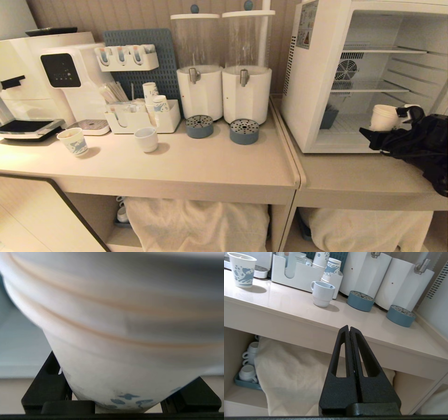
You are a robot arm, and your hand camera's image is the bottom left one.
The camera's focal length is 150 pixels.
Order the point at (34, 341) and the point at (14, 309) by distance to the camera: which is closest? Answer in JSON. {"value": "point at (34, 341)"}
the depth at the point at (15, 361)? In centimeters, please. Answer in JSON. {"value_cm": 17.7}
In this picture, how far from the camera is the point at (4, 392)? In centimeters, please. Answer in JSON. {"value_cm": 20.0}
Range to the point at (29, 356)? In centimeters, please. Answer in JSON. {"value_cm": 18.2}
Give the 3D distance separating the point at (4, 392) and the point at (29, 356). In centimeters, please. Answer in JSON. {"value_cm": 7.4}
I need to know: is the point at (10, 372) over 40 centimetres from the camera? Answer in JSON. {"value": false}
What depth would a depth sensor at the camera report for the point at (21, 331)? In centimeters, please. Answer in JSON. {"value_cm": 20.4}
